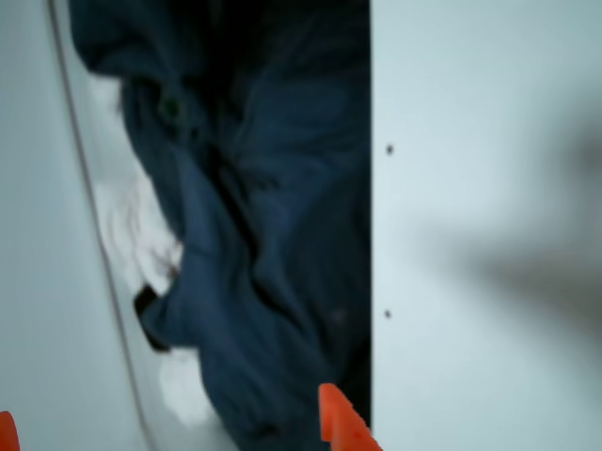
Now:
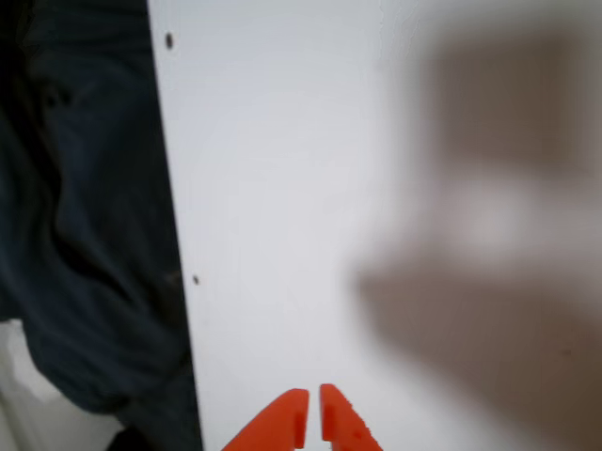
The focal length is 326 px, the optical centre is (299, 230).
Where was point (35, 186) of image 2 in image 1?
[238, 241]
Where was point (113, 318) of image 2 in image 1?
[285, 348]
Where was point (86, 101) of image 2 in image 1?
[302, 183]
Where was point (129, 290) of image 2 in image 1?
[303, 324]
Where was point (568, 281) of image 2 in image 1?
out of view
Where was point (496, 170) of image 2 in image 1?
out of view
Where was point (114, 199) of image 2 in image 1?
[307, 252]
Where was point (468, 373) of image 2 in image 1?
out of view
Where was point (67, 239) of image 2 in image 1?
[259, 281]
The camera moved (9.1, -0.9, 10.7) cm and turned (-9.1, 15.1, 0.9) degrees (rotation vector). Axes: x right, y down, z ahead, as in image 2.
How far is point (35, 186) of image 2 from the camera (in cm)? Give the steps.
Match in image 1: (238, 241)
Lens distortion: small
Without the rotation = (238, 241) rotated by (9.1, -15.1, -0.9) degrees = (141, 189)
Parallax in x = 141 - 35 = 106 px
Pixels from centre = 141 - 299 = -158 px
Depth = (focal length × move right - pixels from centre × move ahead) / parallax = (326 × 9.1 - (-158) × 10.7) / 106 = (2966.6 - (-1690.6)) / 106 = 4657.2 / 106 = 43.9 cm
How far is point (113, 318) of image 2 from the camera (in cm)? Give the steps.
Match in image 1: (285, 348)
Lens distortion: small
Without the rotation = (285, 348) rotated by (9.1, -15.1, -0.9) degrees = (200, 297)
Parallax in x = 200 - 113 = 87 px
Pixels from centre = 200 - 299 = -99 px
Depth = (focal length × move right - pixels from centre × move ahead) / parallax = (326 × 9.1 - (-99) × 10.7) / 87 = (2966.6 - (-1059.3)) / 87 = 4025.9 / 87 = 46.3 cm
